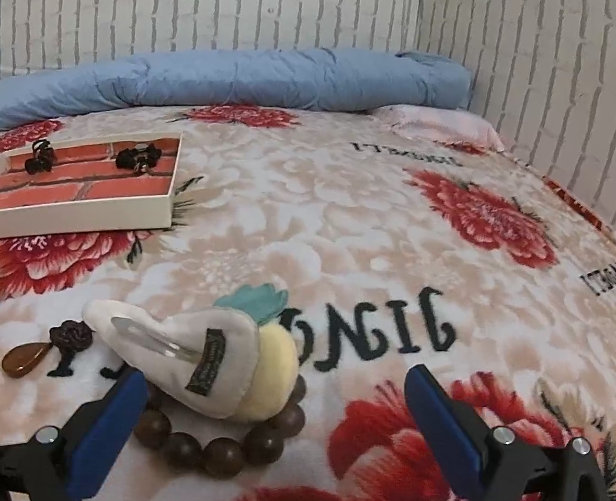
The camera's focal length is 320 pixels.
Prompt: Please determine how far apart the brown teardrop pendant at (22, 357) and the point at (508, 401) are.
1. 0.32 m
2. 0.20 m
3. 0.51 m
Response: 1

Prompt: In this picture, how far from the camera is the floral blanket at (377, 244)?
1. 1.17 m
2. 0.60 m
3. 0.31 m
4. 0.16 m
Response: 3

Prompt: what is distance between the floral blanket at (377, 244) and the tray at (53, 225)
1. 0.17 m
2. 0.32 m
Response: 2

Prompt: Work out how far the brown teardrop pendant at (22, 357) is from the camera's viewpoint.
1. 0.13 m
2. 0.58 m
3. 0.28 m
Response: 1

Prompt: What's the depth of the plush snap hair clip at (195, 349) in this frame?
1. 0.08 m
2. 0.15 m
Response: 2

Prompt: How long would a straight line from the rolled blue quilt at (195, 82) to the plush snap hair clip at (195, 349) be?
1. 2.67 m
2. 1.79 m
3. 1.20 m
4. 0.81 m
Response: 4

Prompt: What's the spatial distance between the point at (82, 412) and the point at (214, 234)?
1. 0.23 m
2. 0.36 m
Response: 1

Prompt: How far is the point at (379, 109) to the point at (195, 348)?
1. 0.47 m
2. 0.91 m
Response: 2

